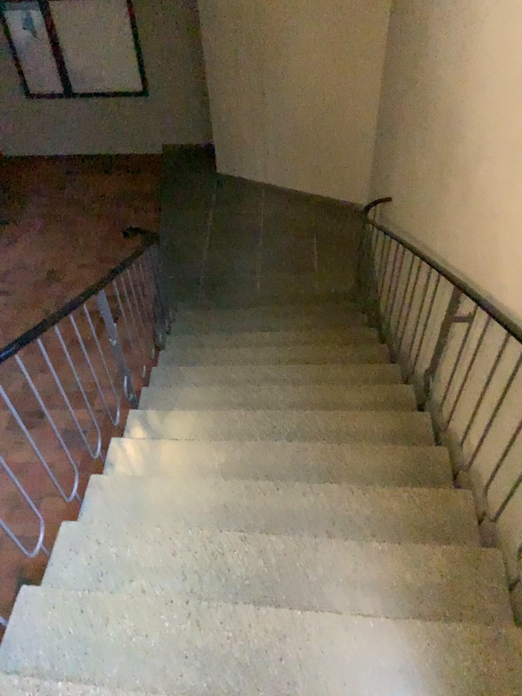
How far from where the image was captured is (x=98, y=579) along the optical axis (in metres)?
1.98

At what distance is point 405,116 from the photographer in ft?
13.8

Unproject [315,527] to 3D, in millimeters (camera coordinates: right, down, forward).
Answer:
(214, 720, 2229)

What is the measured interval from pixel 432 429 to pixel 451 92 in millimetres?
1761

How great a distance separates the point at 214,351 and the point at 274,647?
2.62 meters

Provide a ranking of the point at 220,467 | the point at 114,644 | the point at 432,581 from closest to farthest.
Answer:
the point at 114,644, the point at 432,581, the point at 220,467

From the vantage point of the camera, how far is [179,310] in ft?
16.2

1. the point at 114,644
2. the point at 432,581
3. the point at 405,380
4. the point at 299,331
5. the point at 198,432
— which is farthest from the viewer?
the point at 299,331

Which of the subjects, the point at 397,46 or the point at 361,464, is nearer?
the point at 361,464

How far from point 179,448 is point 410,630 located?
4.77 feet

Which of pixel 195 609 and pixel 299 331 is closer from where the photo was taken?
pixel 195 609

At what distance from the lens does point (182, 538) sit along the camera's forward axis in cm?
218

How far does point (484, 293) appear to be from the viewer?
2.50 metres

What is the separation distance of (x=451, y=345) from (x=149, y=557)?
161 cm

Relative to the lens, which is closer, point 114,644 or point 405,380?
point 114,644

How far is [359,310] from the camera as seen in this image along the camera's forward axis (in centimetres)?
482

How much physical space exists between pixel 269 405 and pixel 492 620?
1.74 m

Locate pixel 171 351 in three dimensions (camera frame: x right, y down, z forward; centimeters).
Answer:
(-64, 7, 418)

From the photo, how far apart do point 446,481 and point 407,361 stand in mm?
1095

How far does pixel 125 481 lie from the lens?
102 inches

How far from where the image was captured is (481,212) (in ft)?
8.44

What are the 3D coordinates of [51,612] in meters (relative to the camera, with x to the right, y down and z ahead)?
(-0.65, 0.85, 1.81)

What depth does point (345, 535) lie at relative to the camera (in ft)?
7.18
